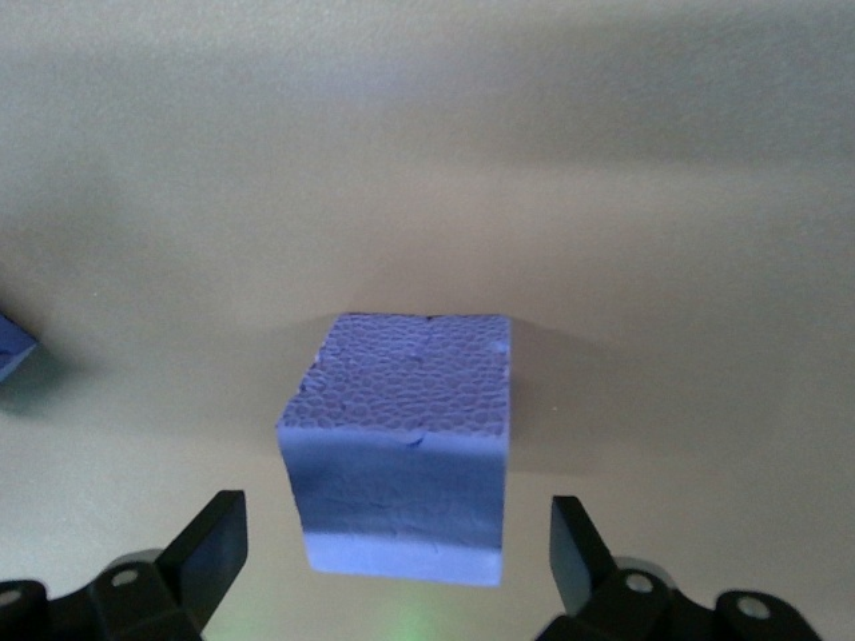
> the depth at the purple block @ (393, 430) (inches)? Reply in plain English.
5.0 in.
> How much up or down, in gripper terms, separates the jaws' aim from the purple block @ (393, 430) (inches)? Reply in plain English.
The purple block @ (393, 430) is 1.6 in up.
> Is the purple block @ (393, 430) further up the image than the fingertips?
Yes.
